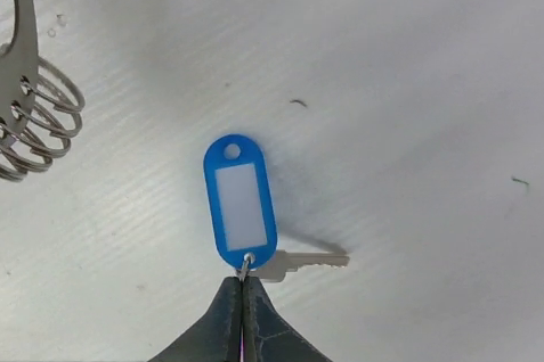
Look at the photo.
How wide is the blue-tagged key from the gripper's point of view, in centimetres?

2.2 cm

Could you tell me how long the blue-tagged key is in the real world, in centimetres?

4.9 cm

